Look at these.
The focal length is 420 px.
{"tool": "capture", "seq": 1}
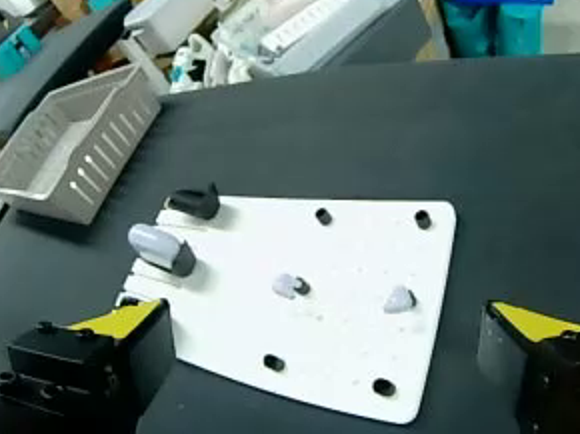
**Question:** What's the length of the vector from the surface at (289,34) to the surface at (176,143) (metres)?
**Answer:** 0.396 metres

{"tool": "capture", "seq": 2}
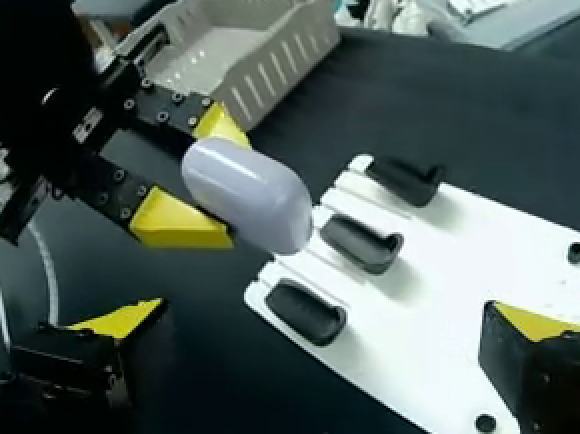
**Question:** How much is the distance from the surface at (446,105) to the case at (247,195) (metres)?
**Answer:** 0.289 metres

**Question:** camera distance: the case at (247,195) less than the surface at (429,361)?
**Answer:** yes

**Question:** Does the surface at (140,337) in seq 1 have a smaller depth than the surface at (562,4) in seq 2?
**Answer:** yes

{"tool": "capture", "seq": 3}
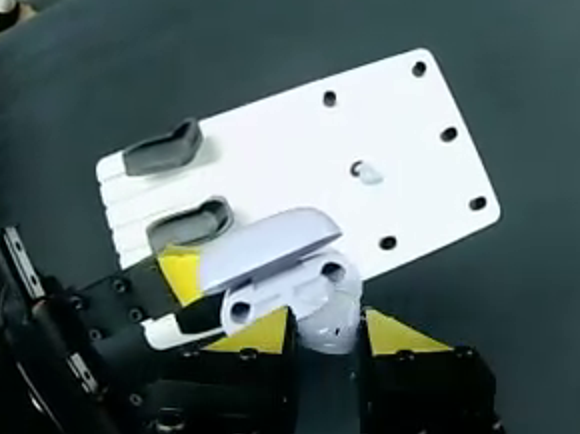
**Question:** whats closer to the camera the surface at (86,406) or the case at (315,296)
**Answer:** the case at (315,296)

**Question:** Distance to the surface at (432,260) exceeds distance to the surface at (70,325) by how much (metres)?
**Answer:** 0.174 metres

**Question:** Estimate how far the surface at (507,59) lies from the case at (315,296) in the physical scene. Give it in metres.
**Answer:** 0.329 metres

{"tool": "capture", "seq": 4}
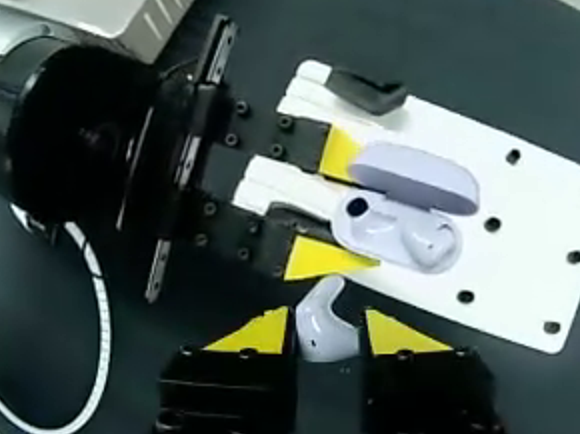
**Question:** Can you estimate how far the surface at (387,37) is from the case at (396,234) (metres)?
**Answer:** 0.275 metres

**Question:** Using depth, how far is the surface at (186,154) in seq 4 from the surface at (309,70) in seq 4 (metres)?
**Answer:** 0.211 metres

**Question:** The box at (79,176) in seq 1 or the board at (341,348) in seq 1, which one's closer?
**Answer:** the board

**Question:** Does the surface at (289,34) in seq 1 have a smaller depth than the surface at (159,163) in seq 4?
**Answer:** no

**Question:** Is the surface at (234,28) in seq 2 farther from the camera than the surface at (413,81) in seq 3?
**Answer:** yes

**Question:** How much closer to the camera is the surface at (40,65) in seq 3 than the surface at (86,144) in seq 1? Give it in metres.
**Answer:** 0.157 metres

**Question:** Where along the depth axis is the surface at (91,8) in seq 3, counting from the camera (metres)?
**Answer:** 0.348 metres

